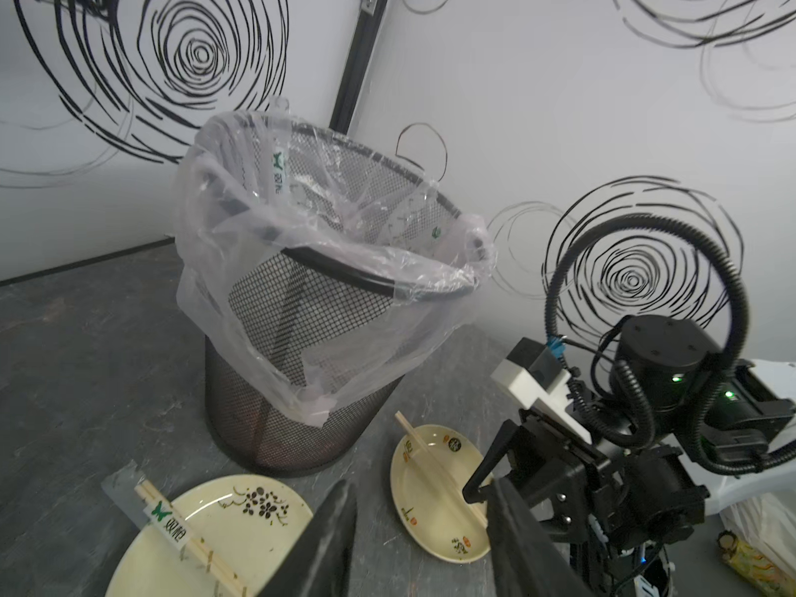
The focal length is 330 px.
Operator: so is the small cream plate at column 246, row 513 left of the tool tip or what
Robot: yes
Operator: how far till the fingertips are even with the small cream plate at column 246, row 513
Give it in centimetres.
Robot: 13.3
